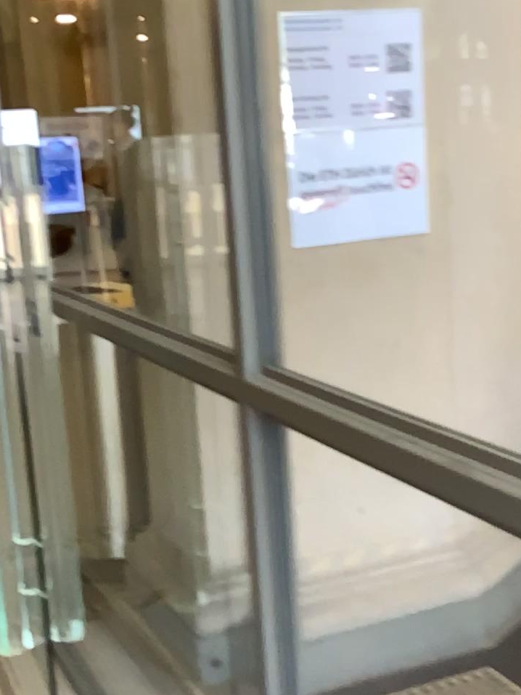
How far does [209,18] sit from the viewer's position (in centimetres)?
168

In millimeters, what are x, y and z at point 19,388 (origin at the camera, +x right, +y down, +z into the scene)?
(-546, 93, 2601)

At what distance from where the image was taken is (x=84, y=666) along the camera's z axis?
11.2 ft

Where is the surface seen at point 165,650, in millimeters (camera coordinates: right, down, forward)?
(-288, 921, 3496)

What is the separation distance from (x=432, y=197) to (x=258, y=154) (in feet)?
5.59

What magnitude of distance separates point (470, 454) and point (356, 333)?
6.58 ft

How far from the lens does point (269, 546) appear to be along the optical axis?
1.75 m

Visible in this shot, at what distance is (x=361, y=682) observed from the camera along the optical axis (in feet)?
10.6

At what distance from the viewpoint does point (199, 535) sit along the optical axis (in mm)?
3554

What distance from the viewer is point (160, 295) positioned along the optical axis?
3380 millimetres

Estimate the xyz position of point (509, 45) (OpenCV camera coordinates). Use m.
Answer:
(0.74, -0.89, 3.42)

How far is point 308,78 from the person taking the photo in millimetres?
3047

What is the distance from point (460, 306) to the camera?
133 inches

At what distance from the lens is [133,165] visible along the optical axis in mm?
3335
